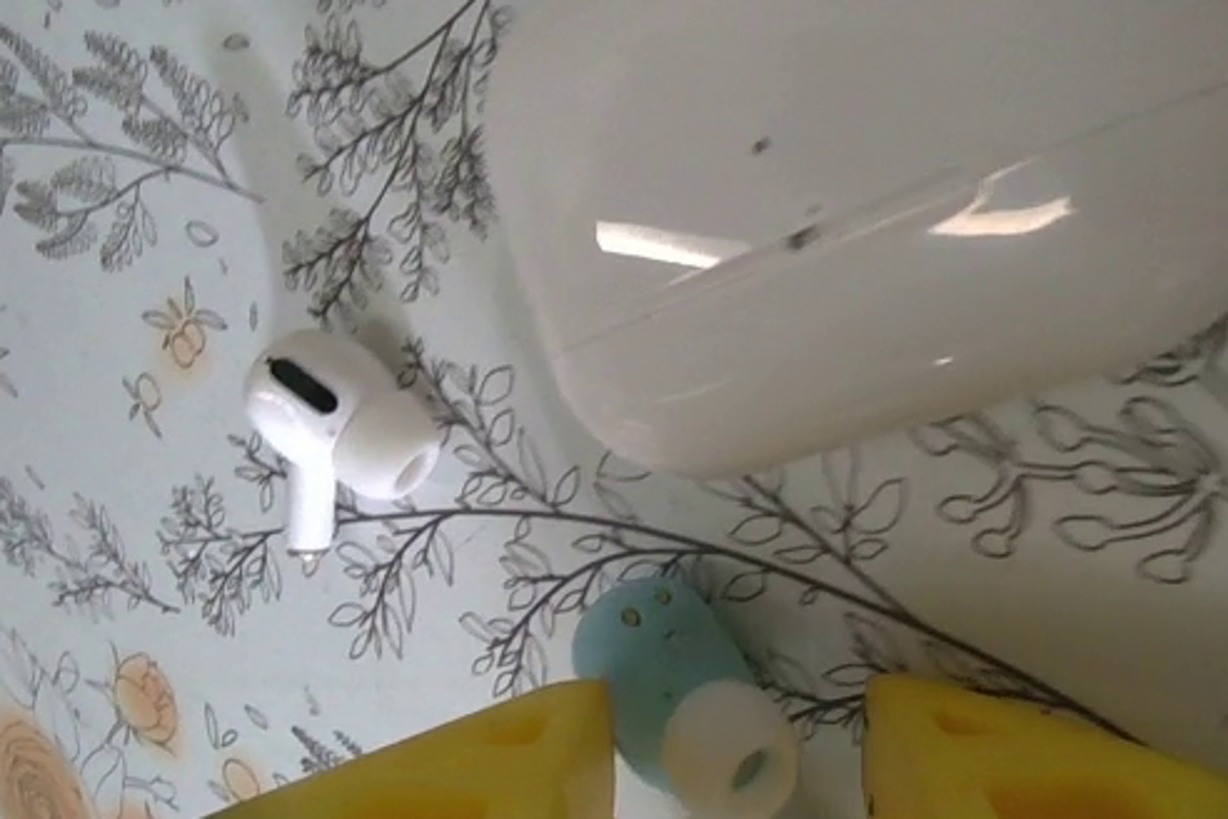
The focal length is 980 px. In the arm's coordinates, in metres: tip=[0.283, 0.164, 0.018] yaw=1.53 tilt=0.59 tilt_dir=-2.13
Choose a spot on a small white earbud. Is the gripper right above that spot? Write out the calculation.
Small white earbud: pixel (325, 403)
Spot straight below the gripper: (740, 725)
Error right in the picture ~ -0.050 m
Error up in the picture ~ 0.028 m
Picture right, in the arm's axes = (cos(yaw), sin(yaw)) = (cos(1.53), sin(1.53)) = (0.041, 0.999)
Picture up, in the arm's axes = (-sin(yaw), cos(yaw)) = (-0.999, 0.041)
Move = error right * picture right + error up * picture up = -0.050 * (0.041, 0.999) + 0.028 * (-0.999, 0.041) = (-0.030, -0.049) m
New position = tip + move = (0.283, 0.164) + (-0.030, -0.049) = (0.253, 0.115) m
Length of the move = sqrt((-0.030)**2 + (-0.049)**2) = 0.057 m
Lined up (within 0.02 m)? 0.057 >= 0.02, so no
